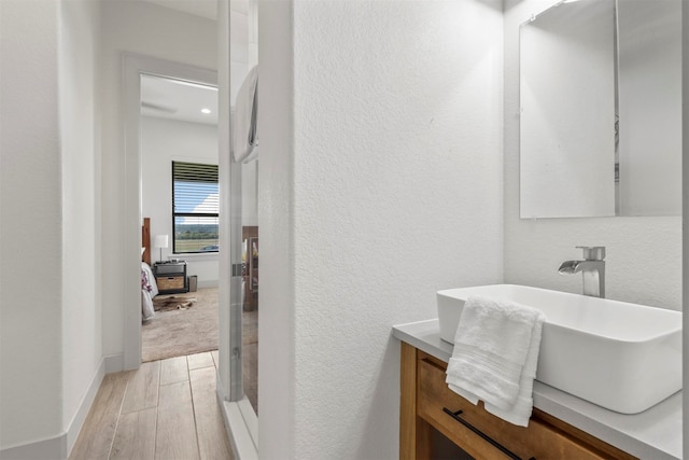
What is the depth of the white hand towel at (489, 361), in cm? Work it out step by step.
Opposite edges: (510, 301), (491, 414)
Actual size ≈ 23.9 cm
Size in the image = √((510 − 491)² + (414 − 301)²) = 115 px
Focal length ≈ 340 px
Depth = focal length × actual size / size in the image = 340 × 23.9 / 115 = 70.7 cm
